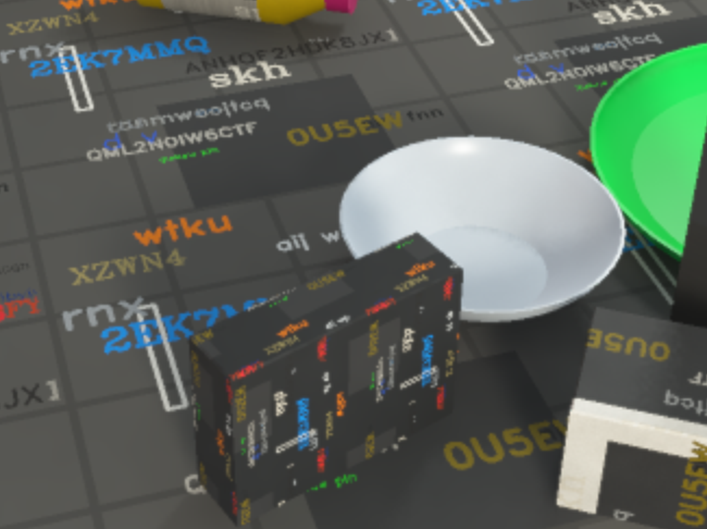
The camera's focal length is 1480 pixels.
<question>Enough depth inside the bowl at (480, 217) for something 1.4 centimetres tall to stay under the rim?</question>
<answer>Yep</answer>
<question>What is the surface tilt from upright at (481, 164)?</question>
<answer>About 42 deg</answer>
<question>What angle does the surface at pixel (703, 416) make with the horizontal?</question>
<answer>About 0 deg</answer>
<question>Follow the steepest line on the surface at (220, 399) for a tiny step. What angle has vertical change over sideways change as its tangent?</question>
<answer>About 90 deg</answer>
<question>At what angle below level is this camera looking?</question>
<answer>About 40 deg</answer>
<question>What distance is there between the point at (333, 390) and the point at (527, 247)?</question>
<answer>About 15.9 centimetres</answer>
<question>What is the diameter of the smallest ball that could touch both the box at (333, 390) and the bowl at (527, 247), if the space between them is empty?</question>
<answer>About 0.6 centimetres</answer>
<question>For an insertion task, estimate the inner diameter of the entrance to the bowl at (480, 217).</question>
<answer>About 11.6 centimetres</answer>
